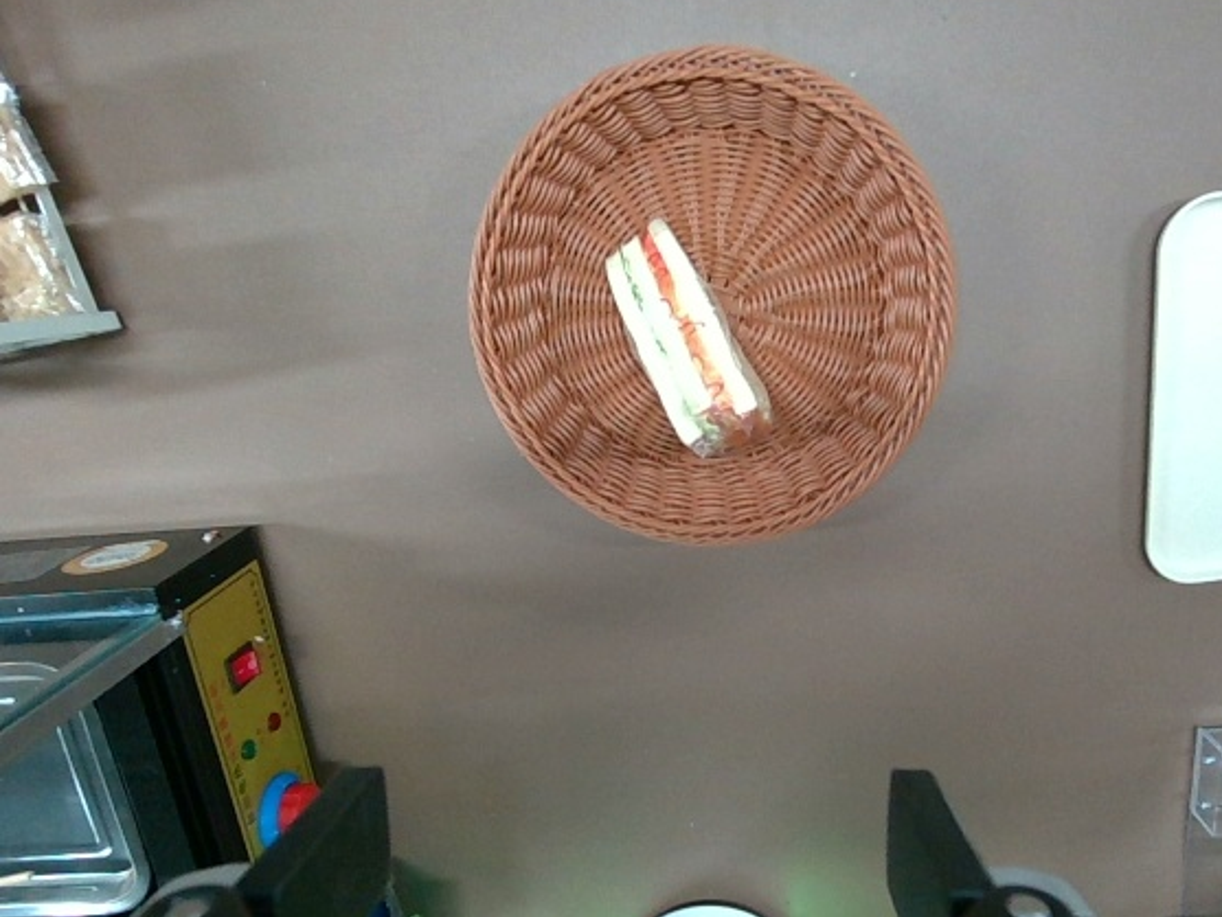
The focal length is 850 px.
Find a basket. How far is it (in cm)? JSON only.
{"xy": [854, 411], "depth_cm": 55.7}
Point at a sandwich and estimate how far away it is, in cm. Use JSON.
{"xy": [687, 338], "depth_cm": 48.3}
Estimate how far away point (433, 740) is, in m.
0.667
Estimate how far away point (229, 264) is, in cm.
55.6
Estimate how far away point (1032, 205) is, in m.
0.537
